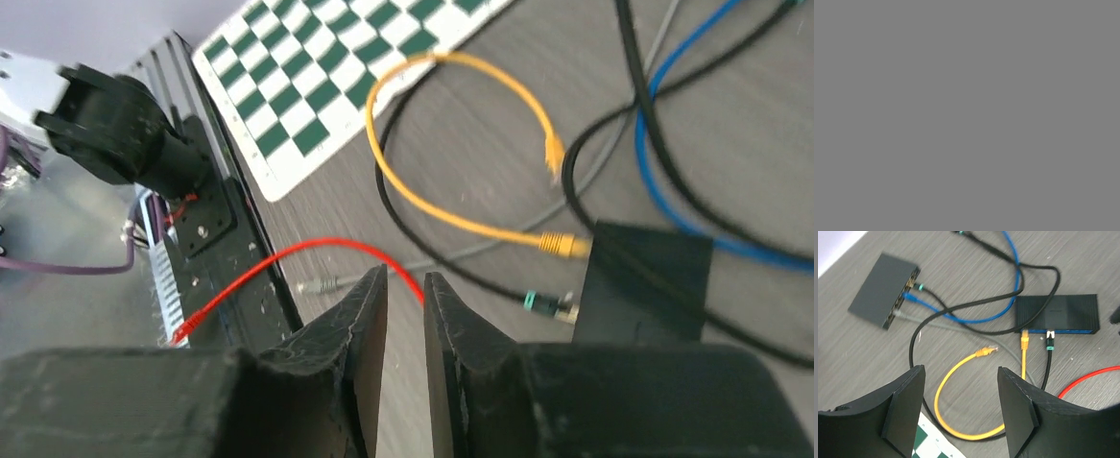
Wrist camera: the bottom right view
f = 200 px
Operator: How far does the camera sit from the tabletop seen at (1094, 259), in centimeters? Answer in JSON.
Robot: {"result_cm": 40.1}
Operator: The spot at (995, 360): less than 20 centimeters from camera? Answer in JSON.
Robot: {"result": false}
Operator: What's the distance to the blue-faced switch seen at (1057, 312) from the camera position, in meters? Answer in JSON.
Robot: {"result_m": 0.362}
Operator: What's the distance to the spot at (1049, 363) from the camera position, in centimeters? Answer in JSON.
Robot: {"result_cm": 35.2}
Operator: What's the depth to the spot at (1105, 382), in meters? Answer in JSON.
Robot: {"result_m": 0.343}
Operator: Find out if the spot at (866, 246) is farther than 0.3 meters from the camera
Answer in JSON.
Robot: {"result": true}
